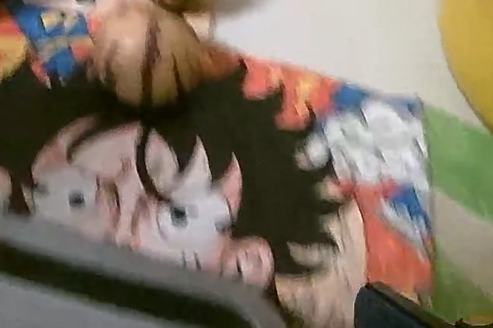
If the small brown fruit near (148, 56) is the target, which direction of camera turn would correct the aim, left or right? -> left
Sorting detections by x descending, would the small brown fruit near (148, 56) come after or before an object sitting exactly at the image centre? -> after
